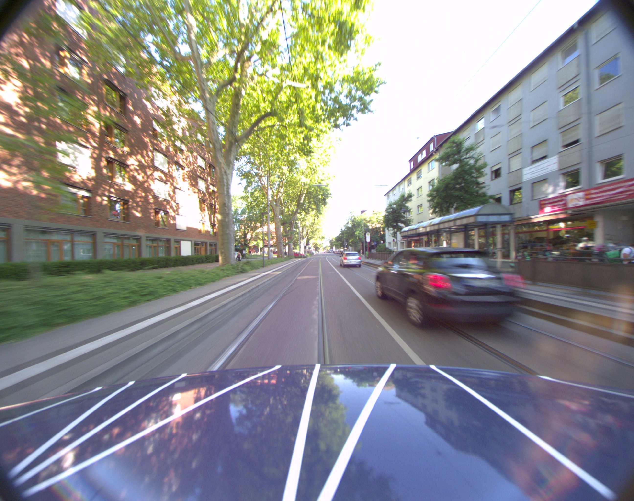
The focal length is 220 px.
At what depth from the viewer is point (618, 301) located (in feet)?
18.6

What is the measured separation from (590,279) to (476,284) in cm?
571

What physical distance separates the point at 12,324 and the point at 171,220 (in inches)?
970

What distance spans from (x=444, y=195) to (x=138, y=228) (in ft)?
88.1

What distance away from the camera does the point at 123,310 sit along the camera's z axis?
520 centimetres

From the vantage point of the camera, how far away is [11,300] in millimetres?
4007

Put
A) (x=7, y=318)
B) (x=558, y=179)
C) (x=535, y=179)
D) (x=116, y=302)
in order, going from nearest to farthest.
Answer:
1. (x=7, y=318)
2. (x=116, y=302)
3. (x=558, y=179)
4. (x=535, y=179)

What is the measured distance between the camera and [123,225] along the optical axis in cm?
1866

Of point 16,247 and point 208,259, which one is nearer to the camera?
point 16,247

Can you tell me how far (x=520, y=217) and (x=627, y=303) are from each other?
15916mm

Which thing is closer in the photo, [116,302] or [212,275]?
[116,302]

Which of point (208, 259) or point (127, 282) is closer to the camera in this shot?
point (127, 282)

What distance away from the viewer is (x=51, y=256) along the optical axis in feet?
45.0

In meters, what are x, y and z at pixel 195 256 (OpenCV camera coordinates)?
(-14.74, 0.42, 26.63)

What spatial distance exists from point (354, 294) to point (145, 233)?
22086mm

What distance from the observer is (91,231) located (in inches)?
630

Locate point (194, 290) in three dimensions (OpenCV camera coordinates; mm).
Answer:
(-4417, 1340, 7946)

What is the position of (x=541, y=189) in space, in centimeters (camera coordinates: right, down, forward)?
(1646, -465, 1641)

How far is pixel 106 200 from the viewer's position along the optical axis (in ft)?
56.3

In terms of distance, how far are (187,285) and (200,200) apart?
2756 cm

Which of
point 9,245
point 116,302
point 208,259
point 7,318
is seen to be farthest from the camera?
point 208,259

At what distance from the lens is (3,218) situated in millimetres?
11526

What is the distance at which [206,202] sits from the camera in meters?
32.6
